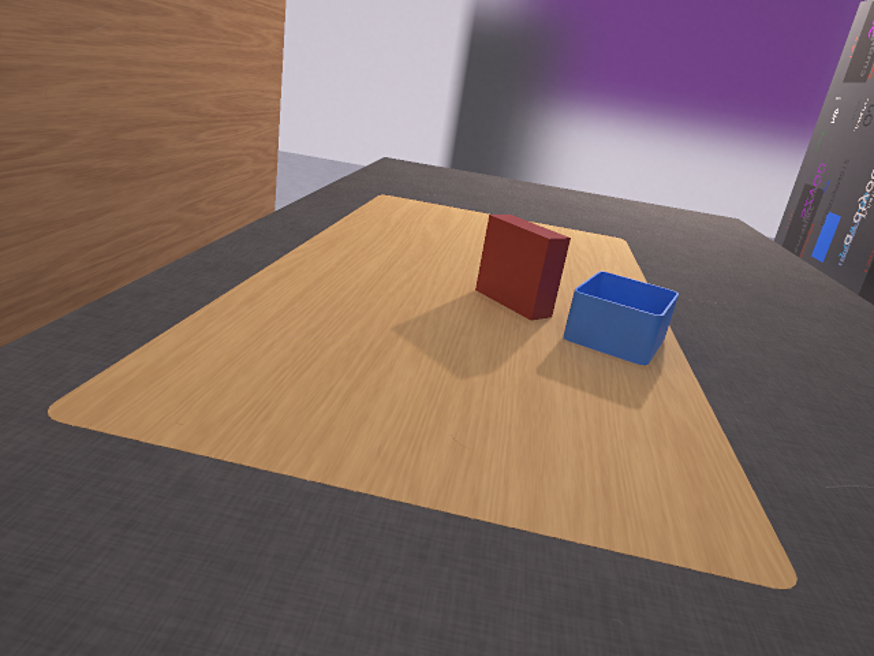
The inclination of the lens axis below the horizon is 22 deg.
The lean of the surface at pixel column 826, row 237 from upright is 0 deg.
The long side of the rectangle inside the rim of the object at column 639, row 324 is 3 inches.
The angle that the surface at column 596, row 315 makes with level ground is 90 deg.
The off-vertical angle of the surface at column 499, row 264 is 0 deg.
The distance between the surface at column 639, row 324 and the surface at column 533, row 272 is 4 inches.
